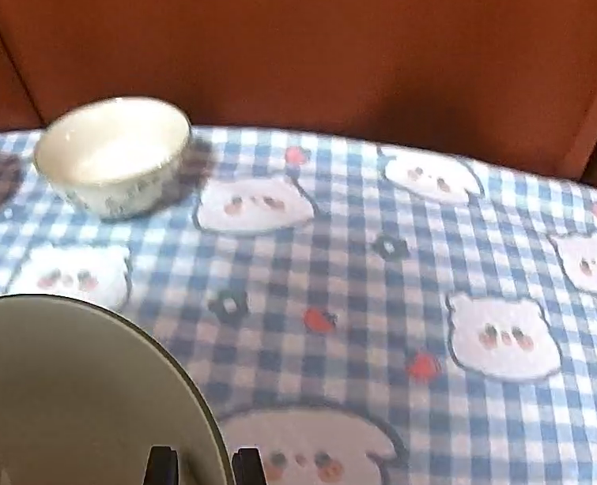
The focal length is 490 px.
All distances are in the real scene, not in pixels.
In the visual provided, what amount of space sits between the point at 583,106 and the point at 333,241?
0.30 m

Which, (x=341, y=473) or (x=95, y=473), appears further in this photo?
(x=341, y=473)

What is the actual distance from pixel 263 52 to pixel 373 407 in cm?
32.0

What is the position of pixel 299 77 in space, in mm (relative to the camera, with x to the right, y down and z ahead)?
(6, -158, 449)

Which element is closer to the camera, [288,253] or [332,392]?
[332,392]

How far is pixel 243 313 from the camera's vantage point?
336mm

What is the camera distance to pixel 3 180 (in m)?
0.42

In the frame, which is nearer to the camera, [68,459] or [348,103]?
[68,459]

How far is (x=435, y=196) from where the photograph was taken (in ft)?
1.49

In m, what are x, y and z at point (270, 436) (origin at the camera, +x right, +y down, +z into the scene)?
(-0.014, 0.115, 0.275)

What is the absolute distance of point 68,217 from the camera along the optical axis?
392mm

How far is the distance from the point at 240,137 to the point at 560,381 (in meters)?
0.36

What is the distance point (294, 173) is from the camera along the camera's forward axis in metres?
0.46

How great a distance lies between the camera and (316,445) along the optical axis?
273 mm

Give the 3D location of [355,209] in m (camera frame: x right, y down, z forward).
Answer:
(0.050, -0.029, 0.427)

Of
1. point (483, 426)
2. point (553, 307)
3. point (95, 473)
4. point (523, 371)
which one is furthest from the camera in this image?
point (553, 307)

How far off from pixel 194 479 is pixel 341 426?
0.641 ft

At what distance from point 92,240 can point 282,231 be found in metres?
0.16

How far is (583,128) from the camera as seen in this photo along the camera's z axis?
0.44 metres

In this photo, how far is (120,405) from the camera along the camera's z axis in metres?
0.12

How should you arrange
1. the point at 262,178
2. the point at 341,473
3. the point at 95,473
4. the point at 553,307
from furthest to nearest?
the point at 262,178 → the point at 553,307 → the point at 341,473 → the point at 95,473

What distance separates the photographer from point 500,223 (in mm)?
441

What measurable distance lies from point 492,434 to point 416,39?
0.33m
